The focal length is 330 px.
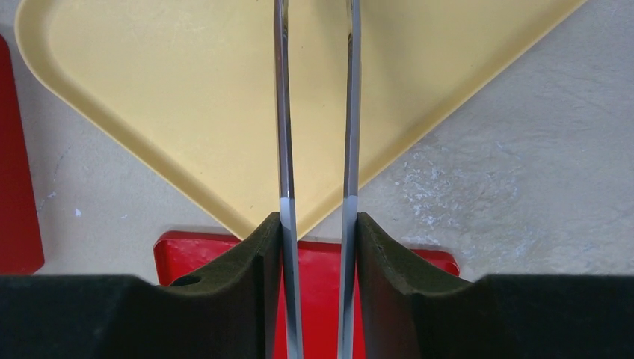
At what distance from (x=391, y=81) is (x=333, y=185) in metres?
0.082

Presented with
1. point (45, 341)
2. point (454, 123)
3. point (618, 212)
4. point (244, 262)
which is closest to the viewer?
point (45, 341)

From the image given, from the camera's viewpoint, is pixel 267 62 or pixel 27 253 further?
pixel 27 253

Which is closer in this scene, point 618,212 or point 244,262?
point 244,262

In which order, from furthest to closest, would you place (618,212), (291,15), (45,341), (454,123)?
(618,212) → (454,123) → (291,15) → (45,341)

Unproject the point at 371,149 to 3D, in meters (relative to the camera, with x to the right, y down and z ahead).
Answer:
(0.034, -0.025, 0.226)

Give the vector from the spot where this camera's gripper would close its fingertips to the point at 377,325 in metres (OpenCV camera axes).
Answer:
(0.016, 0.022, -0.065)

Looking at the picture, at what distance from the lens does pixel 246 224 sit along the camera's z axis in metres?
0.253

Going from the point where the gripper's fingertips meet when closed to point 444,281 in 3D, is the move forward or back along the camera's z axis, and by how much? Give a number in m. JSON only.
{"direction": "back", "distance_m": 0.078}

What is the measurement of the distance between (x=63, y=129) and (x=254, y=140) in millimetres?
137

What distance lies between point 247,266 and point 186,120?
0.552 ft

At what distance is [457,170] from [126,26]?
0.776 ft

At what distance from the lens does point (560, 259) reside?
26.7cm

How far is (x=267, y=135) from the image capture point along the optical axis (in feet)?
0.734

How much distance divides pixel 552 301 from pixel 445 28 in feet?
0.646

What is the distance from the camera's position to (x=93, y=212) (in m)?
0.256

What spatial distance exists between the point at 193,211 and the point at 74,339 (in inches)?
9.31

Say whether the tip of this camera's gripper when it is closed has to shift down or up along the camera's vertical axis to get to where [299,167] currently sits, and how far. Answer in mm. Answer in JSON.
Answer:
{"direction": "up", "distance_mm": 27}

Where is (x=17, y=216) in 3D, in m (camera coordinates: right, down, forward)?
(-0.228, 0.023, 0.239)

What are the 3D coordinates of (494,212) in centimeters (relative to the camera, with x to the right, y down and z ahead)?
(13.2, 2.1, 24.9)

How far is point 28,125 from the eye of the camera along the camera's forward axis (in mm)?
226

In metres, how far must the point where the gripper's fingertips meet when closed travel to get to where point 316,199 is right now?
0.094

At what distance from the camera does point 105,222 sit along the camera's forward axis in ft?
0.854

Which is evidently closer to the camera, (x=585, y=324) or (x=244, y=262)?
(x=585, y=324)

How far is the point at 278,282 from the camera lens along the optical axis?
0.382 ft

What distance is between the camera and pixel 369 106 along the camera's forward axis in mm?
213

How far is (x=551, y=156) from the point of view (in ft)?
0.749
